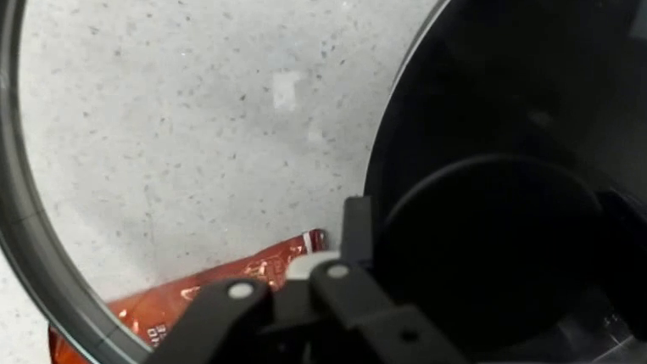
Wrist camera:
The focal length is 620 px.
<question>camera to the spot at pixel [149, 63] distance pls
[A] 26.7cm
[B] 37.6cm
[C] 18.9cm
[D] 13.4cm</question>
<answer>A</answer>
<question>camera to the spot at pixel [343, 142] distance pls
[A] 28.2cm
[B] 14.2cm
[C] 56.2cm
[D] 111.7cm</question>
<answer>A</answer>
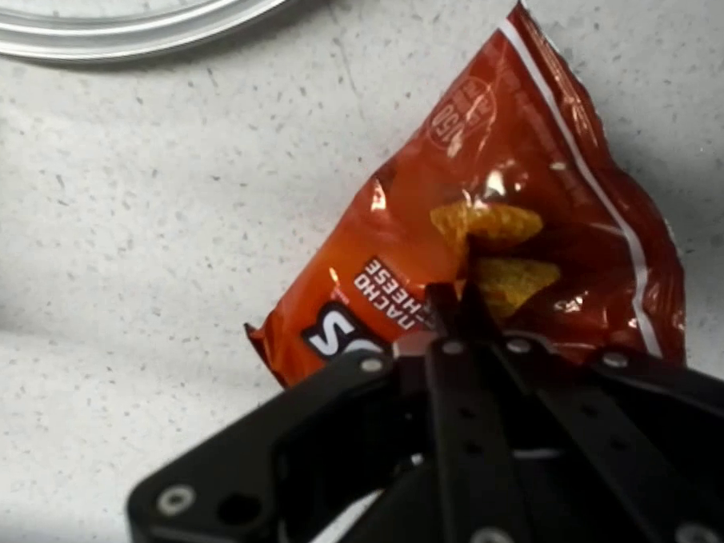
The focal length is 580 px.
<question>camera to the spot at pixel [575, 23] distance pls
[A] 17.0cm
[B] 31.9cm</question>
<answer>A</answer>
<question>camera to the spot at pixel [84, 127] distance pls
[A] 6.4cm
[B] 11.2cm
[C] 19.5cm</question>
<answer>C</answer>
